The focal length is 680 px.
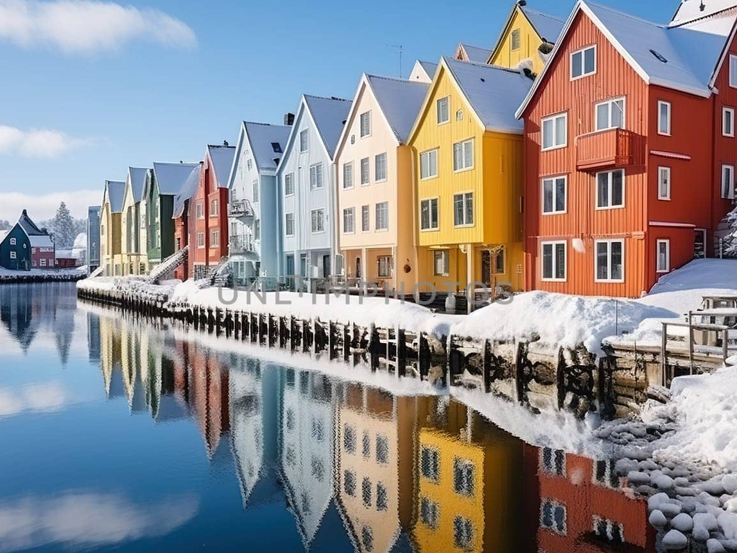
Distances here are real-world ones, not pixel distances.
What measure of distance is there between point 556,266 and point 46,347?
97.7 ft

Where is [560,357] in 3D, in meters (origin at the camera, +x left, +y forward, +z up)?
(-6.31, 22.38, -2.67)

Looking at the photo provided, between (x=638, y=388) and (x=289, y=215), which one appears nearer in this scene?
(x=638, y=388)

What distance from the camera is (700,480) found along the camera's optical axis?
12516 mm

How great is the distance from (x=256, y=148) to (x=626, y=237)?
1377 inches

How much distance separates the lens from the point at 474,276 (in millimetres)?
36865

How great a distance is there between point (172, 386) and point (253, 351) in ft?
29.8

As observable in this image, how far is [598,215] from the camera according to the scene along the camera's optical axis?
29.1 metres

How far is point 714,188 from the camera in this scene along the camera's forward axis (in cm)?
2949

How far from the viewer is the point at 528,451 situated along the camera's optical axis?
16529 mm

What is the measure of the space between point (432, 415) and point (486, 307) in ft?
23.4

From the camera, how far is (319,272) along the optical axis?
48083 millimetres

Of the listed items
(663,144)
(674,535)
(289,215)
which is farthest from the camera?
(289,215)

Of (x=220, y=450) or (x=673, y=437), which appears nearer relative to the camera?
(x=673, y=437)

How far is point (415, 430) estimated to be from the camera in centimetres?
1918

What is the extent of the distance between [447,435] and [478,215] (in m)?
16.7

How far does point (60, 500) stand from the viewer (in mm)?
14034

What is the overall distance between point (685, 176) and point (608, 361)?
11456 mm

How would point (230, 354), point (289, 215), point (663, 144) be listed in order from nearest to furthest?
point (663, 144) → point (230, 354) → point (289, 215)

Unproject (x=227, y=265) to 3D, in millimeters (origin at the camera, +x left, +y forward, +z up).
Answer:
(11808, 56814, 907)

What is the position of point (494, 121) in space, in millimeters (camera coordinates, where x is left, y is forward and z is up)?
(-6168, 33453, 7598)

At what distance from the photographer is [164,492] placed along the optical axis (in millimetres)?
14573

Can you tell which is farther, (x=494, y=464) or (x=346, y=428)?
(x=346, y=428)
